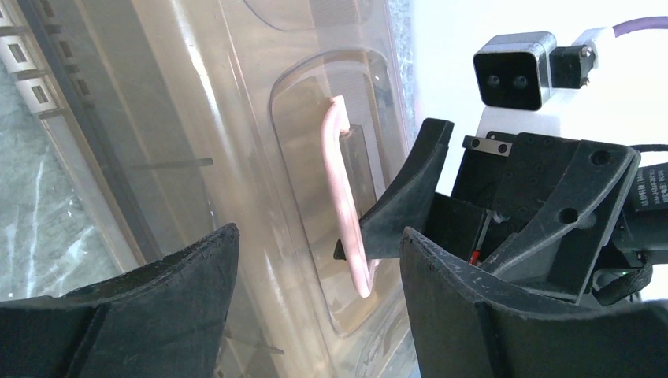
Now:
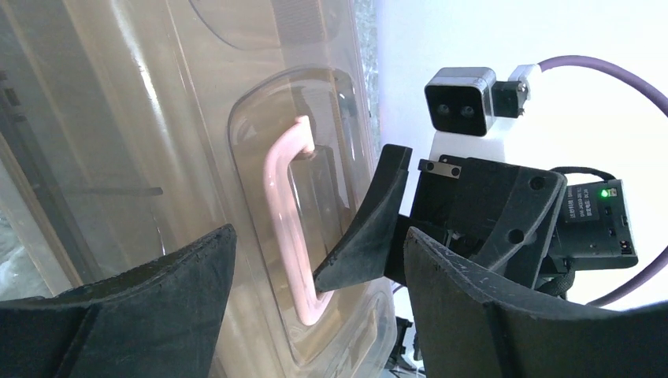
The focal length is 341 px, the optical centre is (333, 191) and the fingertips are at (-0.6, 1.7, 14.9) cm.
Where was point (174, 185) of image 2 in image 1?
[224, 162]
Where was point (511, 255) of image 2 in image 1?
[561, 236]
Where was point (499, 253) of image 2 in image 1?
[546, 232]
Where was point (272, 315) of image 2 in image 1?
[315, 291]
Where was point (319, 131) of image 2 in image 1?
[354, 110]
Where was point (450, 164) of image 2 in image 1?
[497, 141]
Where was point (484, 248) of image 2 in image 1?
[527, 227]
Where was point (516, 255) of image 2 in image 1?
[567, 237]
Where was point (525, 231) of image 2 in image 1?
[579, 211]
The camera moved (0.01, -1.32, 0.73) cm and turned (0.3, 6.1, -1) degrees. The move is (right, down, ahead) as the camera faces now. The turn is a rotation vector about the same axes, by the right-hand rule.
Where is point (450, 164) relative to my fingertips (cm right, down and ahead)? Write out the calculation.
Same point in image 1: (497, 141)
Lens distortion: small
Corrected for the turn = (497, 141) rotated by (-0.3, -6.1, 1) degrees = (455, 147)
Shift in y = 147 - 164 = -17 px
Pixels from centre = 147 - 191 = -44 px
Depth = (focal length * move down - pixels from centre * move ahead) / shift = (341 * (-1.32) - (-44) * 0.73) / (-17) = (-450.12 - (-32.12)) / (-17) = -418 / (-17) = 24.6 cm
Right of the camera = (x - centre x) * depth / focal length = (450 - 333) * 24.6 / 341 = 8.4 cm
Down from the camera = (y - centre y) * depth / focal length = (164 - 191) * 24.6 / 341 = -1.9 cm
Offset = (right, down, depth) - fingertips = (8.4, -1.9, 24.6) - (-0.6, 1.7, 14.9) = (9.0, -3.6, 9.7) cm
Between the fingers? no
